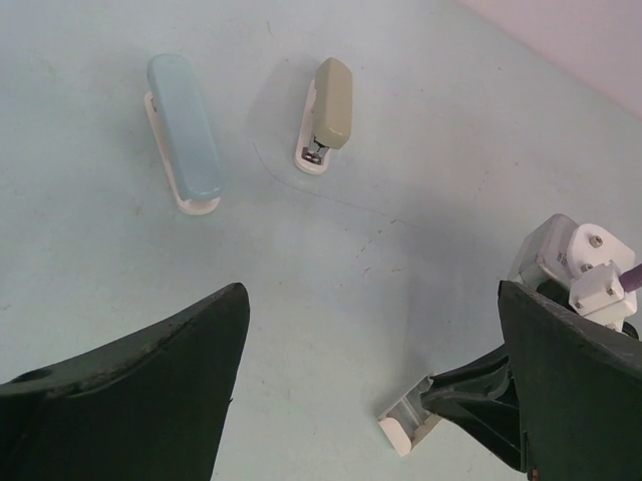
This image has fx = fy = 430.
[request] Quick one: fingertip distance to the pale blue oblong plastic stapler located at (173, 99), in cm? A rough figure will do. Format: JSON
[reply] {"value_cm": 22}
